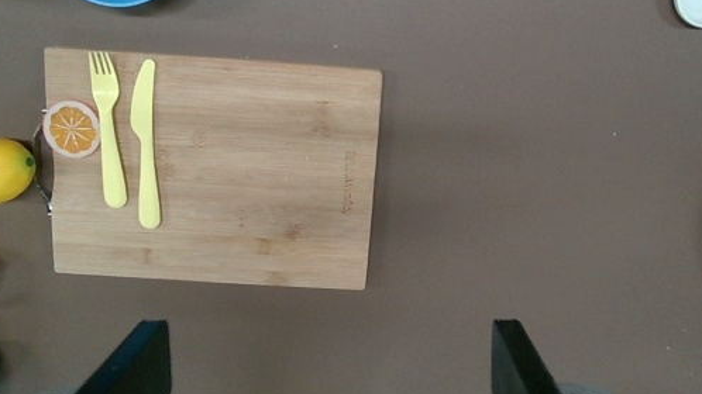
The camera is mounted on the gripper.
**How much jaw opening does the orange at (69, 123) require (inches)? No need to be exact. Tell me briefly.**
The real-world width of the orange at (69, 123) is close to 2 in.

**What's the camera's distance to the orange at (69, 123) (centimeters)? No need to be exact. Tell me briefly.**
Relative to the camera, the orange at (69, 123) sits at a depth of 54 cm.

